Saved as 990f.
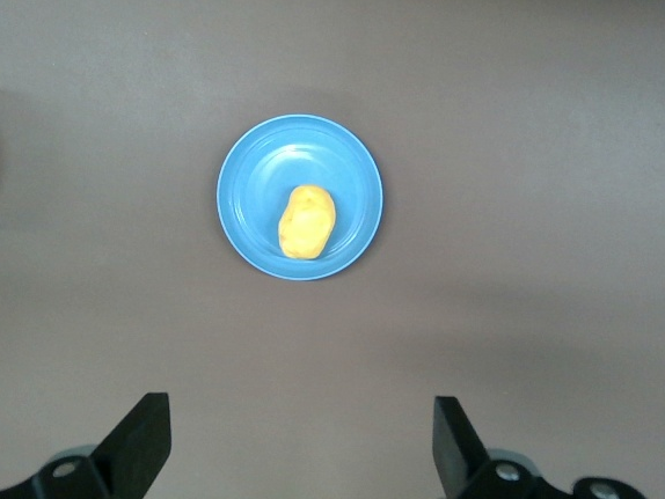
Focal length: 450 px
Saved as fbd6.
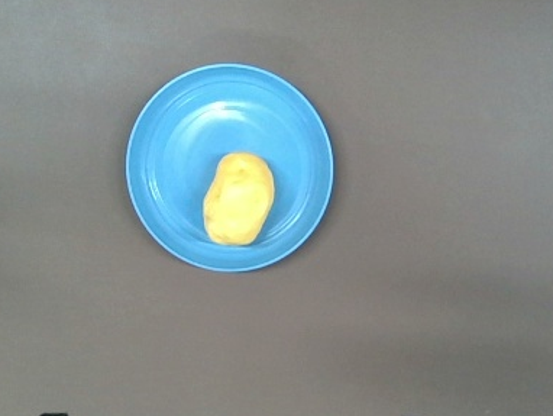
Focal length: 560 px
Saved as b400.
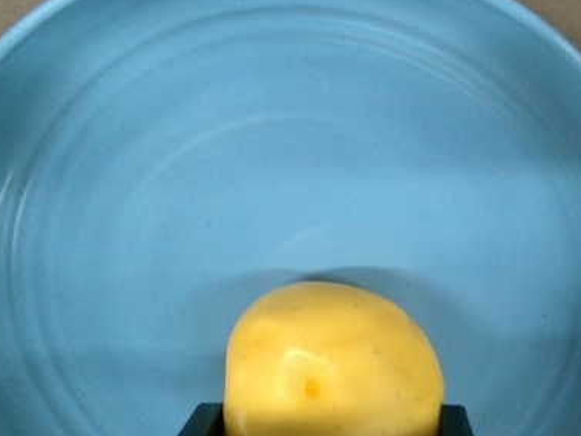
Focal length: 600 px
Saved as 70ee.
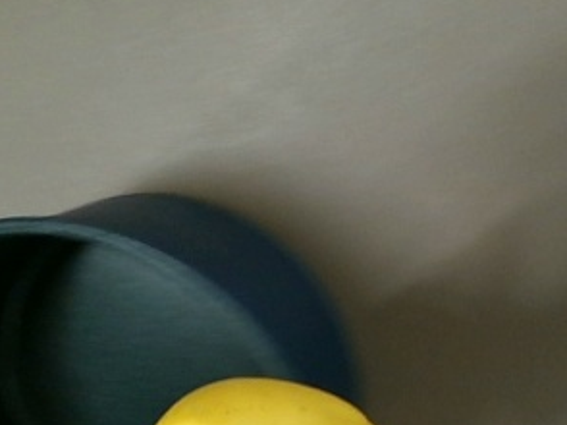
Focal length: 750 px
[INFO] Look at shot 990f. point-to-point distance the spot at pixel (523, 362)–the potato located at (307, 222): 33.7 cm
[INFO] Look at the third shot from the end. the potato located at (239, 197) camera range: 51.1 cm
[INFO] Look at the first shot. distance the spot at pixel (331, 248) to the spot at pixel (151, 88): 29.2 cm
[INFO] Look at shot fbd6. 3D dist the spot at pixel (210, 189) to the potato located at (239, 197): 3.2 cm
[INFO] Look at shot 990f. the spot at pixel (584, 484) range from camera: 10.0 cm
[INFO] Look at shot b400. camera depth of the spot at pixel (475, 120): 13.6 cm
